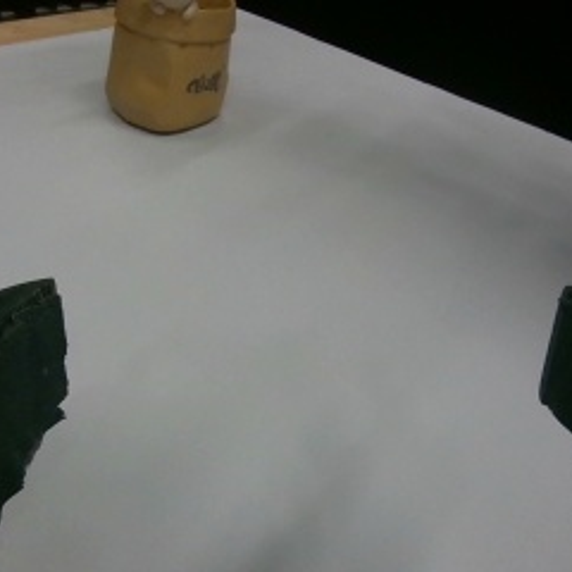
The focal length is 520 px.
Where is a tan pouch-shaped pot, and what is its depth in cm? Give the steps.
Position in the image: (168, 48)
Edge pixels: (110, 66), (227, 66)
Size in pixels = 227 - 110 = 117 px
Actual size: about 7.6 cm
Depth = focal length * actual size / size in pixels = 520 * 7.6 / 117 = 33.8 cm
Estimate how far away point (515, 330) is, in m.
0.265
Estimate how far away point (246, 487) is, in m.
0.176
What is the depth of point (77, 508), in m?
0.161
